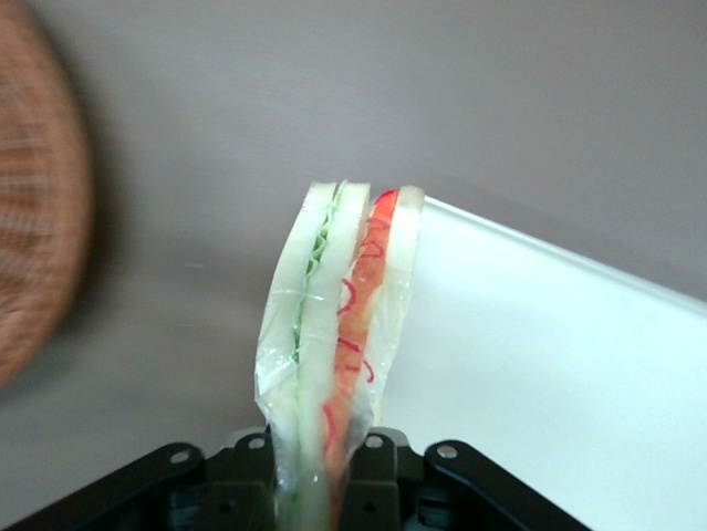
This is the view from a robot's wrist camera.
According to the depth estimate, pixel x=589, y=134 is 0.29 metres from the camera.
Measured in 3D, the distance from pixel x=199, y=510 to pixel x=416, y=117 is 0.26 metres.
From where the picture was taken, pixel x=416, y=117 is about 0.28 metres away.
